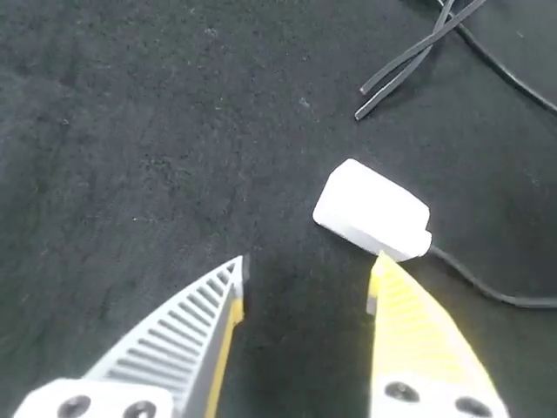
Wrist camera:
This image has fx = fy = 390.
how much farther pixel (532, 289) is than pixel (160, 179)	3.0cm
range to pixel (312, 367)	16.8cm
camera-to-pixel (95, 178) distance	17.3cm
depth reading for pixel (427, 76)	24.5cm
point-to-point distance pixel (427, 76)–pixel (312, 367)	18.4cm
depth at pixel (532, 403)	18.8cm
spatial distance pixel (95, 178) to pixel (532, 403)	22.8cm
